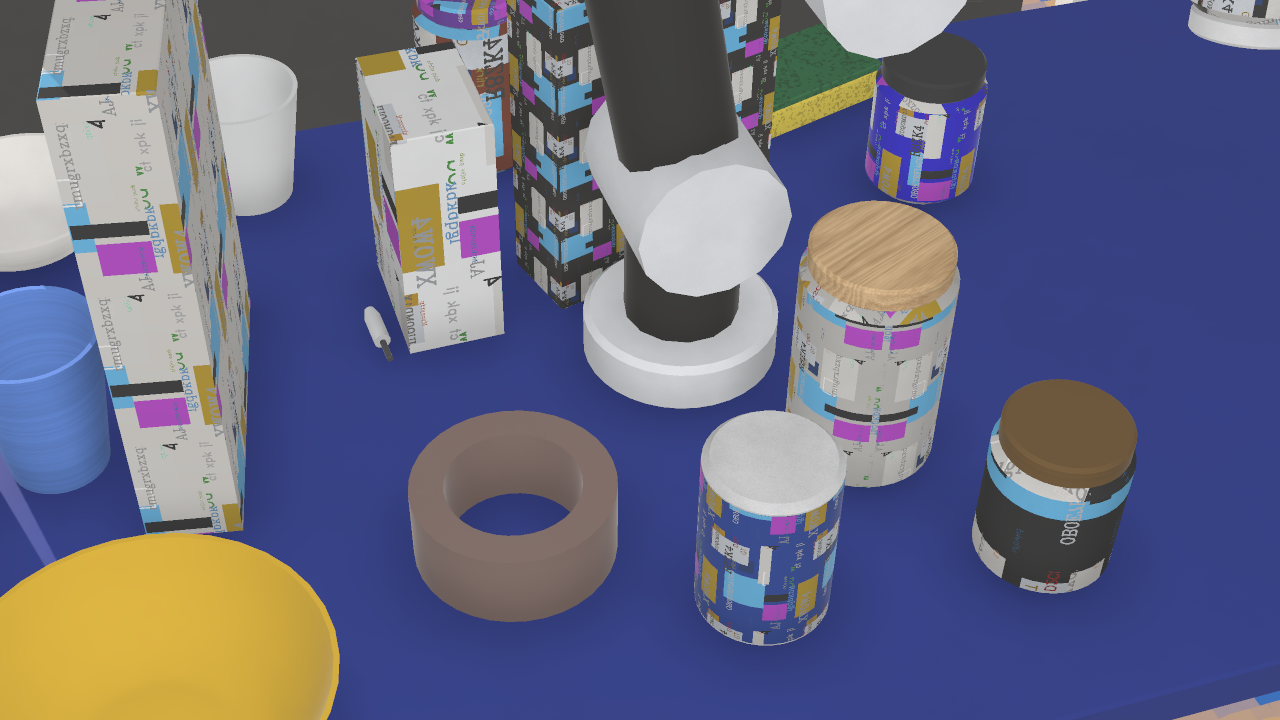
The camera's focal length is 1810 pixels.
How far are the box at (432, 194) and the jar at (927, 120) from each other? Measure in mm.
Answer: 348 millimeters
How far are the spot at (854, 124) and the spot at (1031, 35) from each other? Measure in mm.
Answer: 193 millimeters
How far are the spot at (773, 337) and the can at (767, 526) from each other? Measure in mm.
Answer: 231 millimeters
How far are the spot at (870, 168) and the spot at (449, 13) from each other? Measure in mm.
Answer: 309 millimeters
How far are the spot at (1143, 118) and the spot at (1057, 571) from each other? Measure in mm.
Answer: 483 millimeters
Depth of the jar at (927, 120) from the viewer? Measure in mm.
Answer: 1198 millimeters
